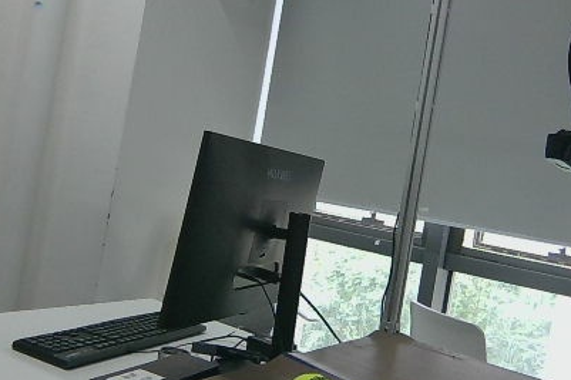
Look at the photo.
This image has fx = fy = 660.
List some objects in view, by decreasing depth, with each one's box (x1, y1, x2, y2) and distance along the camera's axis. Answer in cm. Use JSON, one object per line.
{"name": "white chair", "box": [410, 300, 487, 361], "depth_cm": 219.7}
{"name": "black keyboard", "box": [11, 312, 205, 369], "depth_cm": 122.2}
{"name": "black computer monitor", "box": [159, 131, 325, 353], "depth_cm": 117.9}

